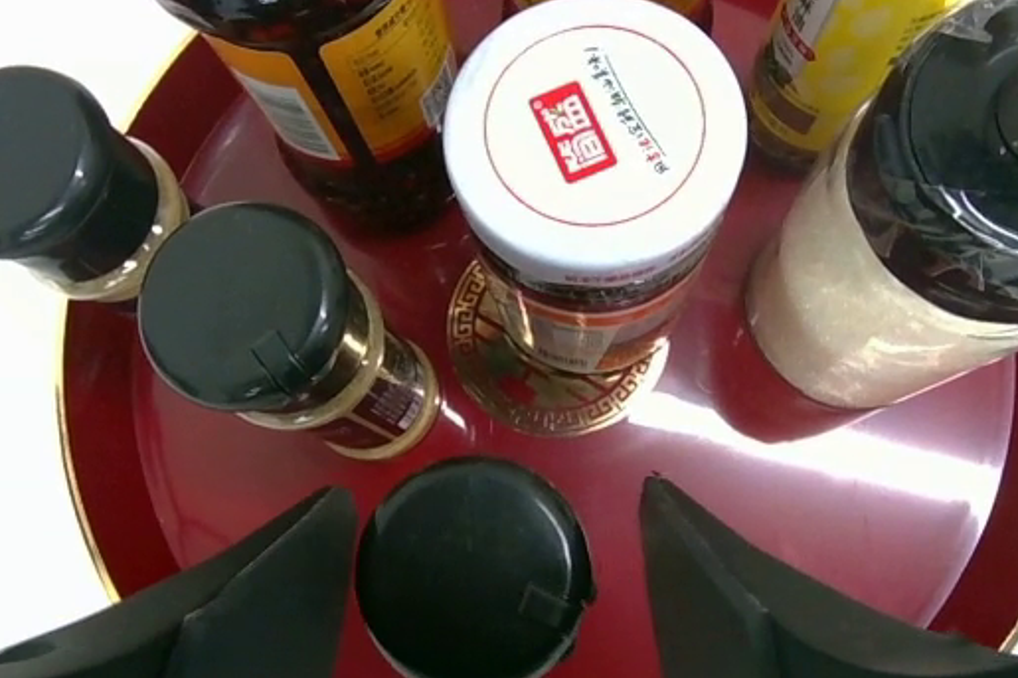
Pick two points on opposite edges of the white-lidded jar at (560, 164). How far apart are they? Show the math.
True size ≈ 5.9 cm
Edge pixels: (447, 113), (713, 235)
Size in the image = √((713 − 447)² + (235 − 113)²) = 293 px
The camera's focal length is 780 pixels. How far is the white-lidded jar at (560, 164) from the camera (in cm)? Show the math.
Distance = focal length × true size ÷ size in the image = 780 × 5.9 ÷ 293 = 15.7 cm
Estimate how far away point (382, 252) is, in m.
0.258
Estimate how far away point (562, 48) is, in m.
0.159
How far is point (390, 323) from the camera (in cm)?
25.3
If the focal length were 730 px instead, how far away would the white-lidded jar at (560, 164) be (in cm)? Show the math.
Distance = focal length × true size ÷ size in the image = 730 × 5.9 ÷ 293 = 14.7 cm
